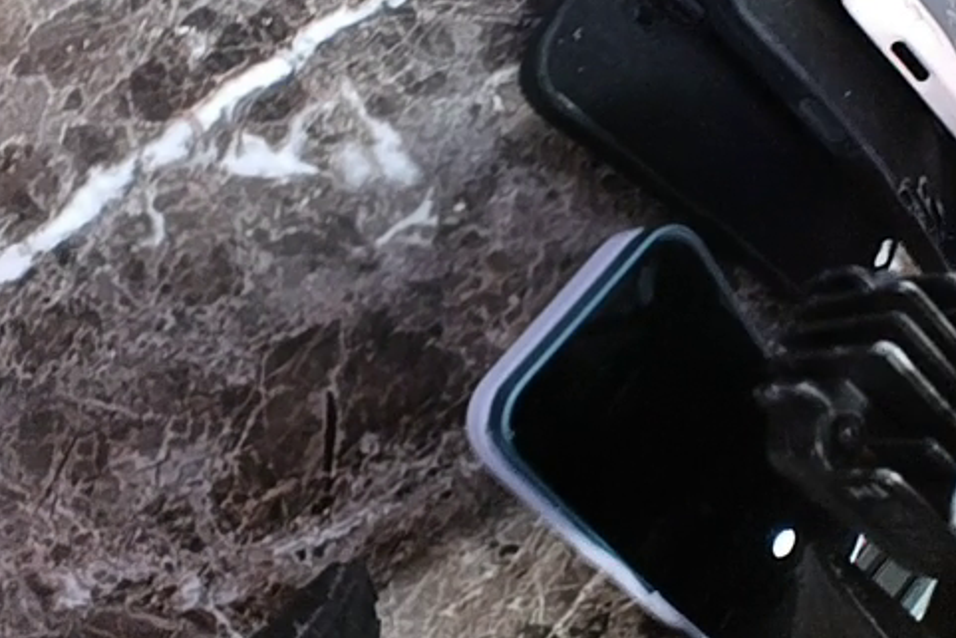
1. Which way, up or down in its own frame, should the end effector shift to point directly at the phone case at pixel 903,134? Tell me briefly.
It's up in the gripper's frame.
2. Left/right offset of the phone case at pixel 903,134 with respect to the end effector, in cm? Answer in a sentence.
The left/right gap between the gripper fingers and the phone case at pixel 903,134 measures 11.7cm to the right.
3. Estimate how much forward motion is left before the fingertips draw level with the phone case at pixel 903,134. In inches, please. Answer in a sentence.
Projected onto the approach axis, the distance from the fingertips to the phone case at pixel 903,134 comes to 6.3in.
